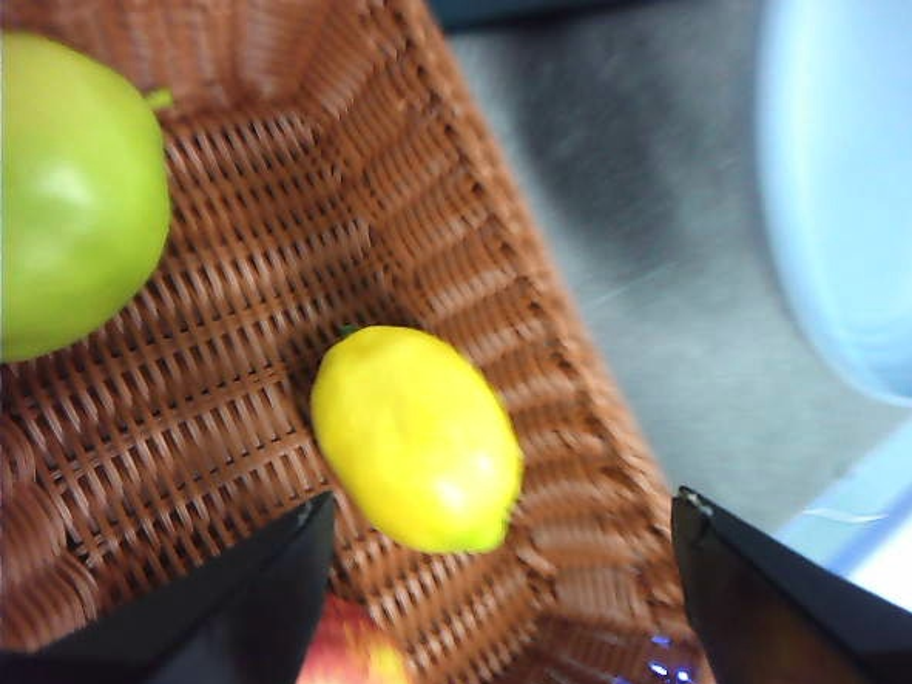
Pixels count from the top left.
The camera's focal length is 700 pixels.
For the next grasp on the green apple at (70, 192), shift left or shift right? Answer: To bring the tool in line with the green apple at (70, 192), nudge it left.
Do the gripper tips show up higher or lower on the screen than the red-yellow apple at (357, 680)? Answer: The gripper tips are higher in the image.
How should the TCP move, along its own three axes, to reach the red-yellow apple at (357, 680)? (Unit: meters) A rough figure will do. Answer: In the end effector's own frame, reaching the red-yellow apple at (357, 680) takes a move of 0.04 m to the left, 0.06 m down and 0.02 m forward.
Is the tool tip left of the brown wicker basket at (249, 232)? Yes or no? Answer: No.
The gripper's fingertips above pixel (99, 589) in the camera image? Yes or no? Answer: Yes.
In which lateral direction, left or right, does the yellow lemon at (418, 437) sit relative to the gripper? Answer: For alignment with the yellow lemon at (418, 437), the direction of travel is left.
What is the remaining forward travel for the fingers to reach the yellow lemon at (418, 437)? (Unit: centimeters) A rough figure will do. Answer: The remaining forward travel before the fingers are even with the yellow lemon at (418, 437) is 7 cm.
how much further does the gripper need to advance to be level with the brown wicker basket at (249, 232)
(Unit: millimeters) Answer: In the pointing direction, the distance still to close between the jaws and the brown wicker basket at (249, 232) is 131 mm.
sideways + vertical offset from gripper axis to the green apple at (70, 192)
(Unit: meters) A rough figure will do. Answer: The in-plane displacement from the gripper axis to the green apple at (70, 192) amounts to 0.10 m to the left and 0.05 m up.
